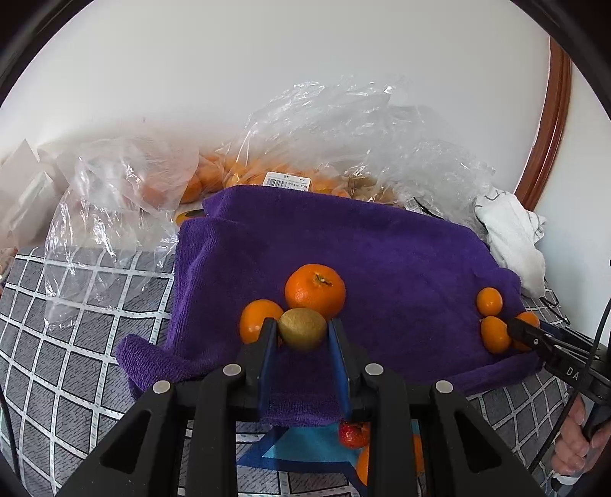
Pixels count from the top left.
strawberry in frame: Yep.
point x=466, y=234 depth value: 0.274 m.
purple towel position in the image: x=382, y=260
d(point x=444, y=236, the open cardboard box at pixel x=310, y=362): No open cardboard box in this image.
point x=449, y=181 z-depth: 0.326 m.
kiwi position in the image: x=301, y=327
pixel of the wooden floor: Wooden floor not found.
